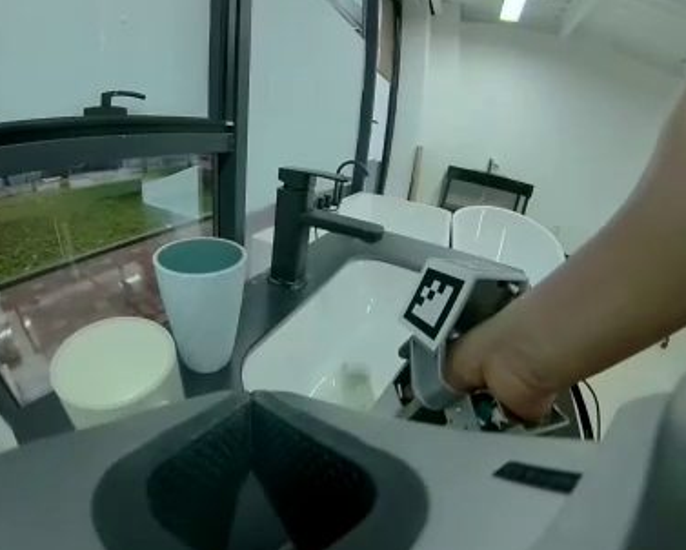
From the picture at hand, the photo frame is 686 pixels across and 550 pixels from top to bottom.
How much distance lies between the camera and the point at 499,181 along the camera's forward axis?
12.577ft

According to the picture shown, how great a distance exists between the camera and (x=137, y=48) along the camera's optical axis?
523 millimetres

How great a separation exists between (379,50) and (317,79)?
4.501 ft

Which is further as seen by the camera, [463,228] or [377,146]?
[377,146]

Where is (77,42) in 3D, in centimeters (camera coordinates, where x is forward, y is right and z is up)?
(35.0, -65.3, 63.9)

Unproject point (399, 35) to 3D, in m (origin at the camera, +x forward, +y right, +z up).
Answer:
(3.067, 0.986, 3.123)

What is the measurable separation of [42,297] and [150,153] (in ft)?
1.882

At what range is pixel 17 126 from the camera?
273 millimetres

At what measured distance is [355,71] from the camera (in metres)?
2.229

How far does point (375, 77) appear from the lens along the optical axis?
250.0 cm

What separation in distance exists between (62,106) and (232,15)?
0.759 meters

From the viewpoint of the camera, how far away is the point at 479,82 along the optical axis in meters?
3.588

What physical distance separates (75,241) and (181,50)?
2.552ft

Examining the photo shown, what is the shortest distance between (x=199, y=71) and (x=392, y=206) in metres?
1.975

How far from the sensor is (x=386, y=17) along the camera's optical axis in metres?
2.617

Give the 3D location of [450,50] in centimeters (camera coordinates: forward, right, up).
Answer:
(349.1, 184.4, 323.1)

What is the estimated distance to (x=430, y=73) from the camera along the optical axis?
3.643 meters

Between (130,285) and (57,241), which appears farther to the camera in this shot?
(130,285)

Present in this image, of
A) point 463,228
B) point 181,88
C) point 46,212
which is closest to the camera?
point 46,212

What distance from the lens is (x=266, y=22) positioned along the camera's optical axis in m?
1.023

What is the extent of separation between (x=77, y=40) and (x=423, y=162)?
14.378 feet

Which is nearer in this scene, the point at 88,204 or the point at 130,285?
the point at 88,204

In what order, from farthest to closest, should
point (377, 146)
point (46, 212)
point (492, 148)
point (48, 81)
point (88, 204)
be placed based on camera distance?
1. point (492, 148)
2. point (377, 146)
3. point (88, 204)
4. point (46, 212)
5. point (48, 81)
